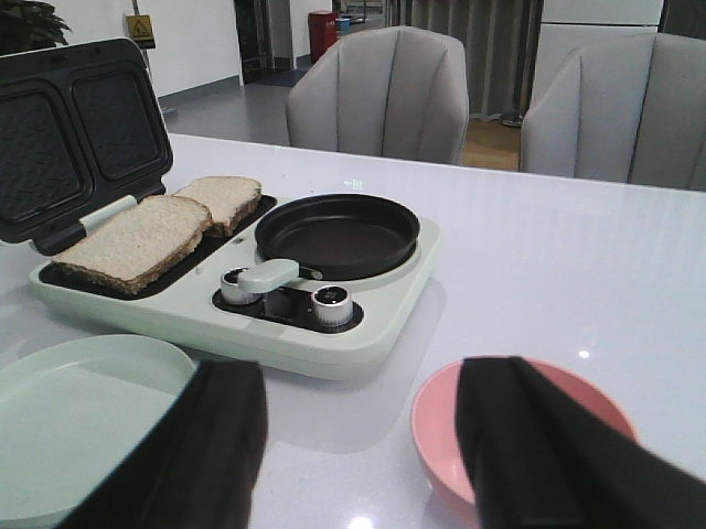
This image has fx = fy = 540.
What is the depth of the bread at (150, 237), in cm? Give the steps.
True span: about 13.3 cm
Opposite edges: (88, 280), (200, 204)
Apparent span = sqrt((200 - 88)^2 + (280 - 204)^2) = 135 px
Distance from the camera = focal length * true span / apparent span = 540 * 13.3 / 135 = 53.2 cm
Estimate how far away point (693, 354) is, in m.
0.48
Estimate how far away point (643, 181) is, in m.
1.21
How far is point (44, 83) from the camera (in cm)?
53.6
